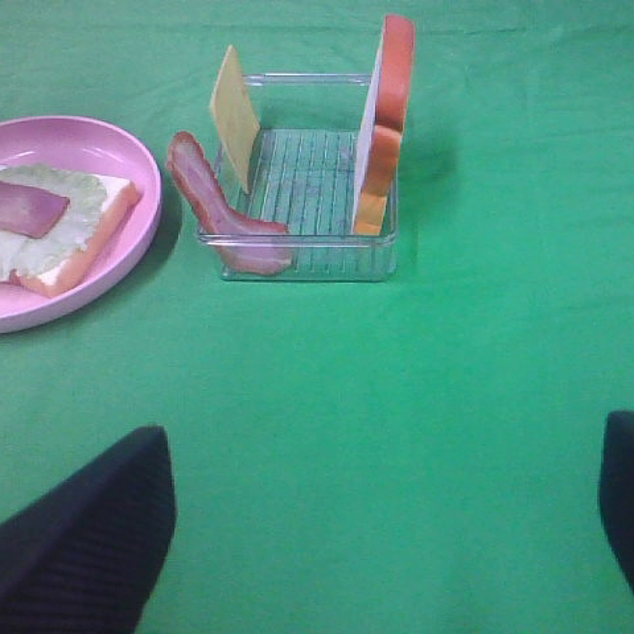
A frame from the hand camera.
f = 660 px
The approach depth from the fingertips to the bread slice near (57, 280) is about 32 cm.
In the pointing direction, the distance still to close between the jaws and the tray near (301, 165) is 44 cm.
